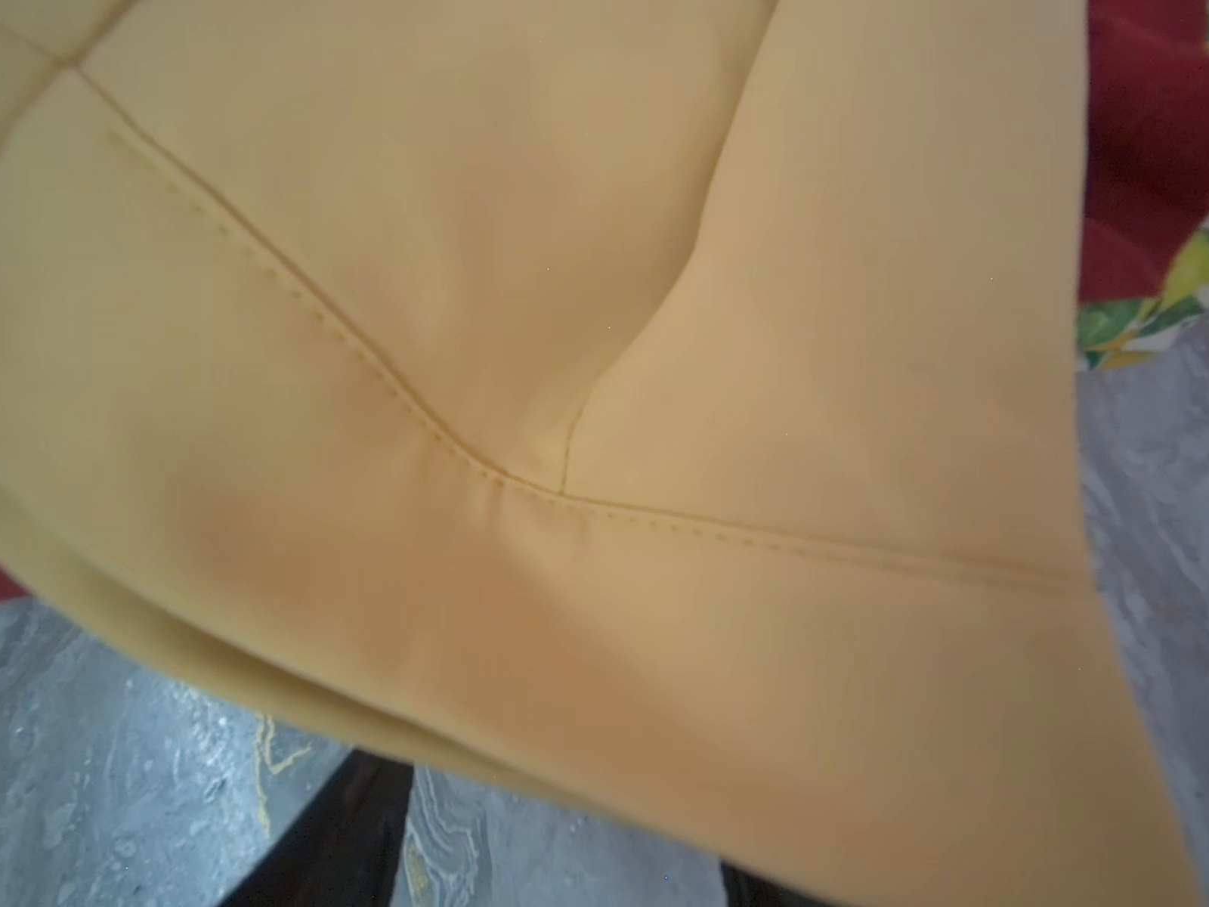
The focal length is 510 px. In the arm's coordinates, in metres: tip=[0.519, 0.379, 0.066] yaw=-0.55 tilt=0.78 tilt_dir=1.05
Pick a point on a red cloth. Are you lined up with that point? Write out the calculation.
Red cloth: pixel (1153, 174)
Going straight down, the gripper lands at: (554, 697)
Gap right in the image: about 0.126 m
Gap up in the image: about 0.100 m
Image right, in the arm's axes = (cos(yaw), sin(yaw)) = (cos(-0.55), sin(-0.55)) = (0.853, -0.523)
Image up, in the arm's axes = (-sin(yaw), cos(yaw)) = (0.523, 0.853)
Move = gap right * image right + gap up * image up = 0.126 * (0.853, -0.523) + 0.100 * (0.523, 0.853) = (0.160, 0.019) m
Goal = tip + move = (0.519, 0.379) + (0.160, 0.019) = (0.679, 0.398) m
Length of the move = sqrt(0.160^2 + 0.019^2) = 0.161 m
Lined up (within 0.02 m)? 0.161 >= 0.02, so no
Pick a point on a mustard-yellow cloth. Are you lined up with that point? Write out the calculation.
Mustard-yellow cloth: pixel (468, 366)
Going straight down, the gripper lands at: (554, 697)
Gap right in the image: about -0.010 m
Gap up in the image: about 0.053 m
Image right, in the arm's axes = (cos(yaw), sin(yaw)) = (cos(-0.55), sin(-0.55)) = (0.853, -0.523)
Image up, in the arm's axes = (-sin(yaw), cos(yaw)) = (0.523, 0.853)
Move = gap right * image right + gap up * image up = -0.010 * (0.853, -0.523) + 0.053 * (0.523, 0.853) = (0.019, 0.050) m
Goal = tip + move = (0.519, 0.379) + (0.019, 0.050) = (0.538, 0.429) m
Length of the move = sqrt(0.019^2 + 0.050^2) = 0.053 m
Lined up (within 0.02 m)? 0.053 >= 0.02, so no
